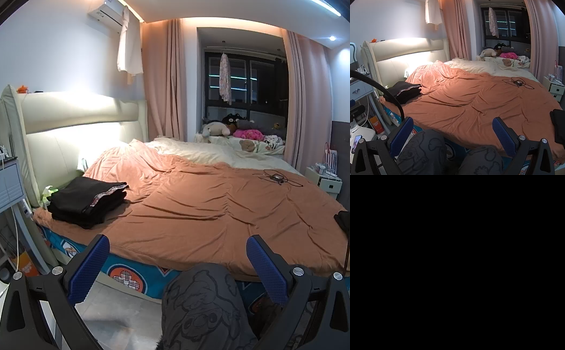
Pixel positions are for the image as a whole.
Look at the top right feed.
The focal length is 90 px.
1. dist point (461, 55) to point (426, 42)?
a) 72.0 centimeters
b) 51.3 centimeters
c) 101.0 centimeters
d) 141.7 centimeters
a
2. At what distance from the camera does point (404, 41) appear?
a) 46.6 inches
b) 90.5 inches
a
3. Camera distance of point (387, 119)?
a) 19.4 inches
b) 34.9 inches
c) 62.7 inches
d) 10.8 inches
b
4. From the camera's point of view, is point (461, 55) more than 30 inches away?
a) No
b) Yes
b
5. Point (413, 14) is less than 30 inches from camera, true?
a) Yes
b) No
b
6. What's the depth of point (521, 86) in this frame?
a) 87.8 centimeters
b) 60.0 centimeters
a
